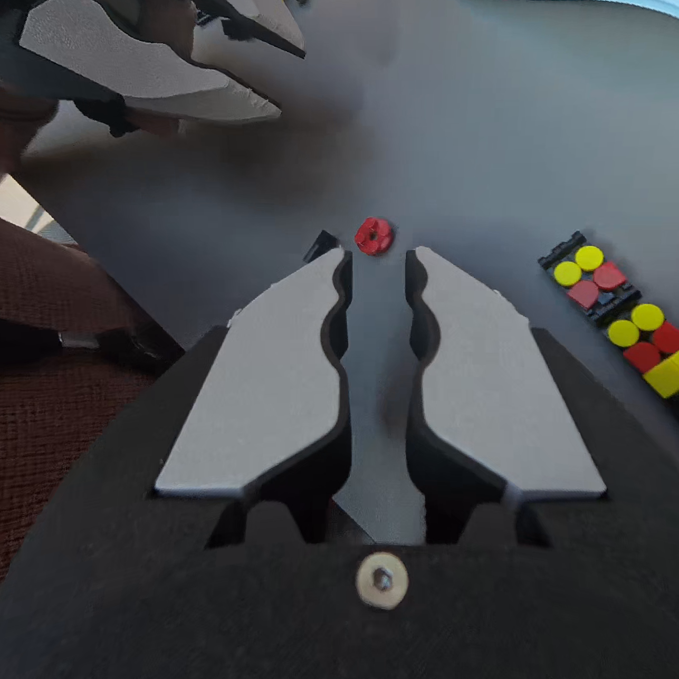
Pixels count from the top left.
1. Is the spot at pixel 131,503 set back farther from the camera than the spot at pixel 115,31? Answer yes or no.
no
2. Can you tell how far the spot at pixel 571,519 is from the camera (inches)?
2.4 in
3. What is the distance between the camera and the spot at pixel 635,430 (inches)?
2.8 in
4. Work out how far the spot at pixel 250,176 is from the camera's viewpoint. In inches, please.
8.5 in
